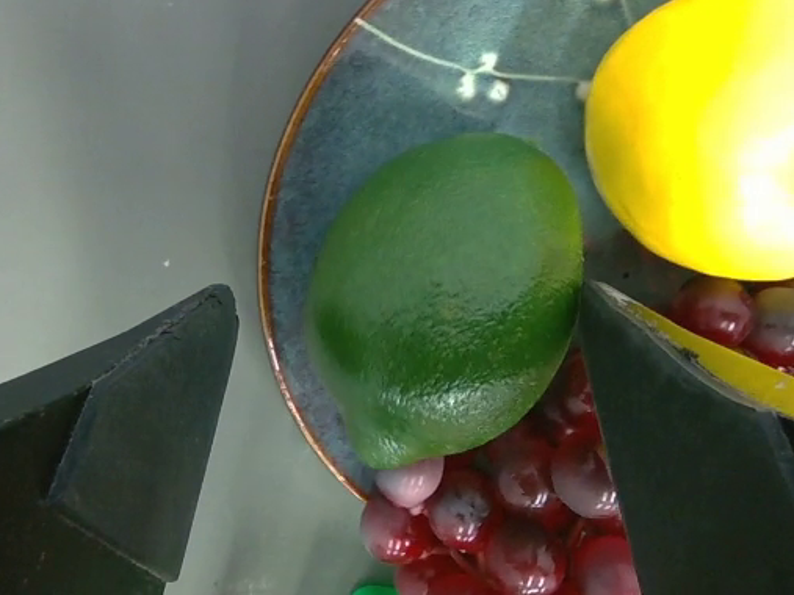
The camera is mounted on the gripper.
Prompt: If the photo were flipped horizontally, which side would the red round fruit at (711, 306) be on, right or left?
Response: left

Prompt: If a push sent the green avocado sliding toward the red round fruit at (711, 306), which direction would it head from the camera's viewpoint, right or left?
Response: right

